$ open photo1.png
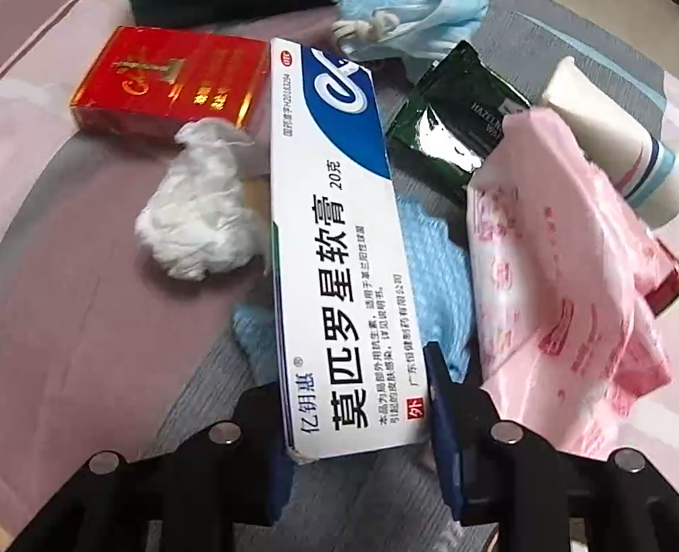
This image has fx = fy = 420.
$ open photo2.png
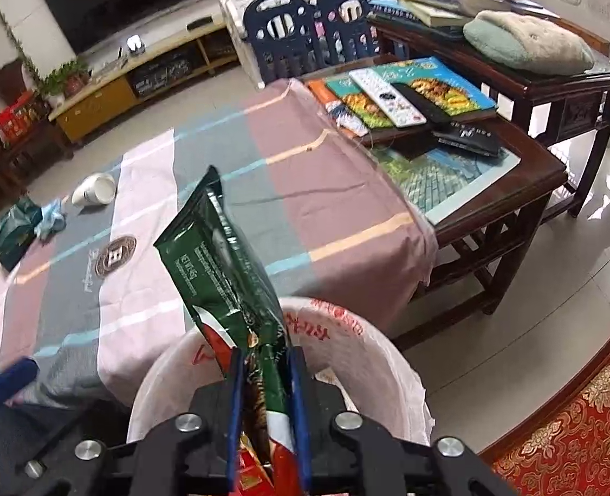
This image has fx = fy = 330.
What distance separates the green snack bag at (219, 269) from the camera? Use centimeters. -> 13.9 cm.
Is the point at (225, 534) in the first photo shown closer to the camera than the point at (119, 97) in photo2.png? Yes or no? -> Yes.
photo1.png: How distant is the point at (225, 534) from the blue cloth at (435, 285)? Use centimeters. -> 10.1 cm.
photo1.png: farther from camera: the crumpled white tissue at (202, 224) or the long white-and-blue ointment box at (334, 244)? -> The crumpled white tissue.
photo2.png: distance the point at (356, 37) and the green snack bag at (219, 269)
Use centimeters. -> 184.2 cm.
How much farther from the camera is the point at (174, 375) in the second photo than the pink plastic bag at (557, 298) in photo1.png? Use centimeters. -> 19.7 cm.
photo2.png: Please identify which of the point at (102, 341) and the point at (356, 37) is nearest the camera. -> The point at (102, 341).
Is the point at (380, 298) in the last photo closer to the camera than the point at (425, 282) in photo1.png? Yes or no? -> No.
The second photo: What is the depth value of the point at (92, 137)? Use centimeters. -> 216.8 cm.
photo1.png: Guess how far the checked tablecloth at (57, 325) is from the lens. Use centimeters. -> 15.0 cm.
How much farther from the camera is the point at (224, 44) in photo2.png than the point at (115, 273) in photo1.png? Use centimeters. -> 194.9 cm.
